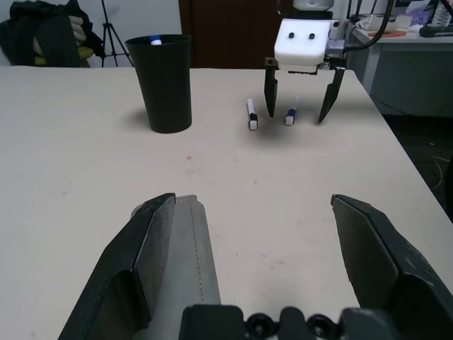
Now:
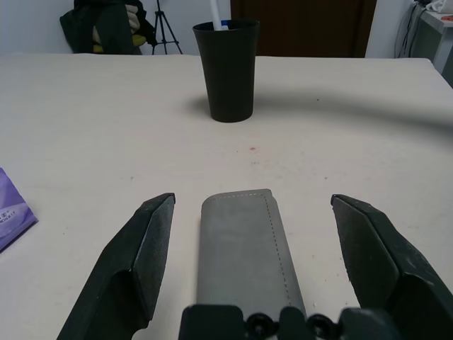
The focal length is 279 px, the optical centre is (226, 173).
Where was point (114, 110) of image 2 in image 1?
[50, 124]
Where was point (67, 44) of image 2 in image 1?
[4, 55]
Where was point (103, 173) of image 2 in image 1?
[33, 190]
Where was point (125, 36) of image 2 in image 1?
[70, 48]
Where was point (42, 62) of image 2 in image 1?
out of view
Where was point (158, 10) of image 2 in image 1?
[106, 22]
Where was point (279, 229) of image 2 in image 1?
[202, 232]
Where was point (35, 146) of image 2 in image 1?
out of view
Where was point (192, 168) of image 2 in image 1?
[127, 179]
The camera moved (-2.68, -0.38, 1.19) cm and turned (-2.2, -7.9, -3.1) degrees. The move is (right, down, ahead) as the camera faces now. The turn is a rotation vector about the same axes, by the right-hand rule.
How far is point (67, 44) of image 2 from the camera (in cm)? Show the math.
Match in image 1: (4, 55)
Lens distortion: small
Without the rotation = (4, 55) rotated by (2.2, 7.9, 3.1) degrees = (64, 43)
Disparity in x = 64 - 67 = -3 px, too small to triangulate
Depth by eye: about 162.3 cm
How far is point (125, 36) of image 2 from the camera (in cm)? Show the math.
Match in image 1: (70, 48)
Lens distortion: small
Without the rotation = (70, 48) rotated by (2.2, 7.9, 3.1) degrees = (122, 36)
Disparity in x = 122 - 125 = -3 px, too small to triangulate
Depth by eye: about 150.1 cm
